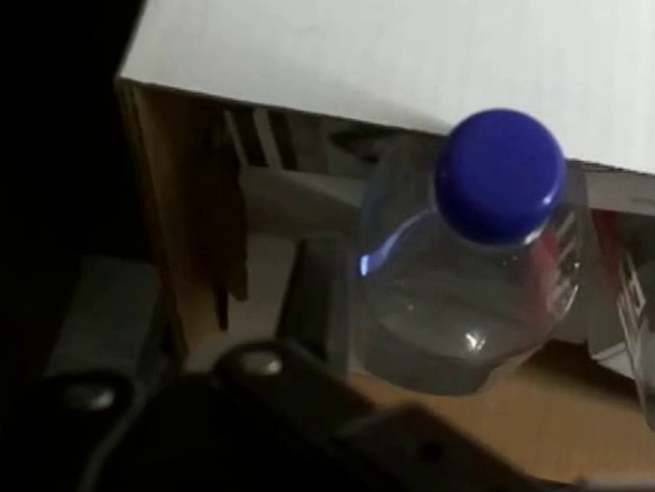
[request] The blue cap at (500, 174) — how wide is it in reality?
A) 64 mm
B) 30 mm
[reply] B
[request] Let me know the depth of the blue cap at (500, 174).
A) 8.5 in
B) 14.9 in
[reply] A
